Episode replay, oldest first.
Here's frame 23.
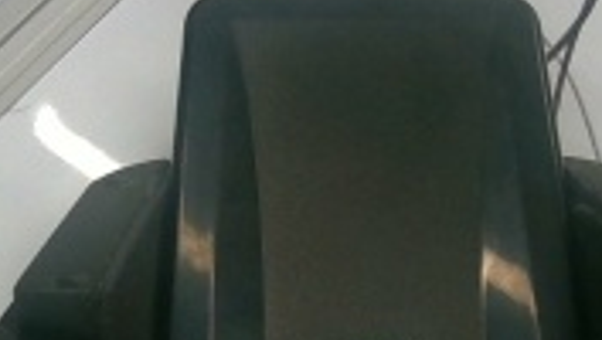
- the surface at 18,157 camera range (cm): 13
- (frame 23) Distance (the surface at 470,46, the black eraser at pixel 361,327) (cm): 4
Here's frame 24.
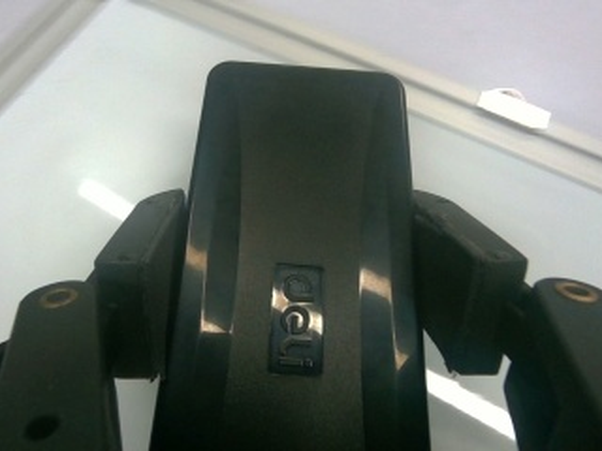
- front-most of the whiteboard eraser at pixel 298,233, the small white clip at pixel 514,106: whiteboard eraser
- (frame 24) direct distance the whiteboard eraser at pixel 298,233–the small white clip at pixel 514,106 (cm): 10
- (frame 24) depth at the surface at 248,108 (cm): 9
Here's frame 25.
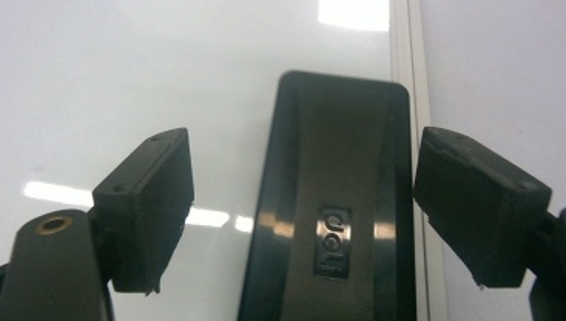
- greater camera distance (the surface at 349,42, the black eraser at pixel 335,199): surface at 349,42
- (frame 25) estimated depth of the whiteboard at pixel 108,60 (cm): 17
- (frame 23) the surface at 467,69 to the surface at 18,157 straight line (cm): 8
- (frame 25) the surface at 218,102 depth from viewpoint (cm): 17
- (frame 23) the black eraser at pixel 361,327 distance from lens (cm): 8
